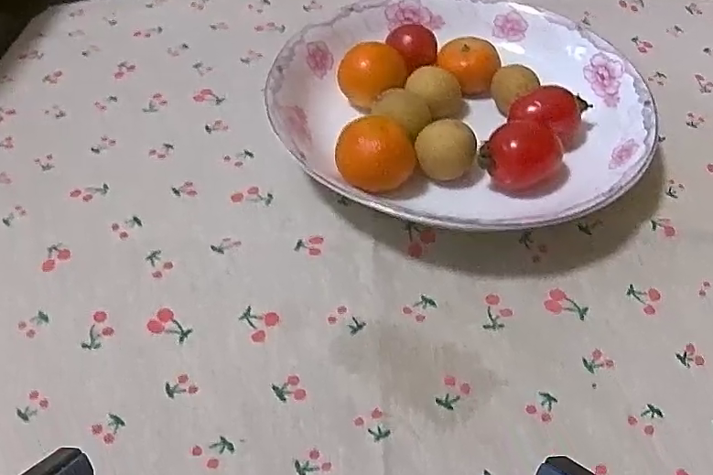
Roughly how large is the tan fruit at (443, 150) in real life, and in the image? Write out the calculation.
Physical span ≈ 2.7 cm
Edges: (417, 157), (477, 142)
Apparent span = √((477 − 417)² + (157 − 142)²) = 62 px
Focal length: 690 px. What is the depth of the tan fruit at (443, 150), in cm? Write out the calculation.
Distance = focal length × physical span / apparent span = 690 × 2.7 / 62 = 30.0 cm
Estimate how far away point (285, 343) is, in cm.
26.6
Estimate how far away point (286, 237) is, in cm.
29.7
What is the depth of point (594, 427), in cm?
23.6
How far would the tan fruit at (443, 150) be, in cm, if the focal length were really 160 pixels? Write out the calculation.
Distance = focal length × physical span / apparent span = 160 × 2.7 / 62 = 7.0 cm
